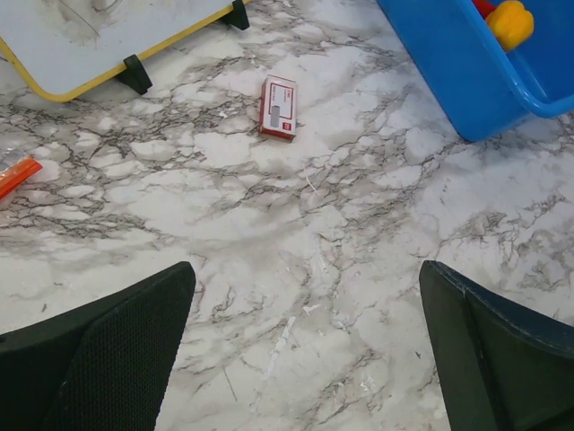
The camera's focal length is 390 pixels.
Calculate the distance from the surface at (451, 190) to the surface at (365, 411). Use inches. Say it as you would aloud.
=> Eleven inches
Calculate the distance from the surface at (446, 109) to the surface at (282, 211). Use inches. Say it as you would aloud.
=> Twelve inches
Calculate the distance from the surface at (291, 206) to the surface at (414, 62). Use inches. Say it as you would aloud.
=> Twelve inches
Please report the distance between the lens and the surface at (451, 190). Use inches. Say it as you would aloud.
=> Nineteen inches
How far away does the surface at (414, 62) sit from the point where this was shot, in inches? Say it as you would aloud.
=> Twenty-two inches
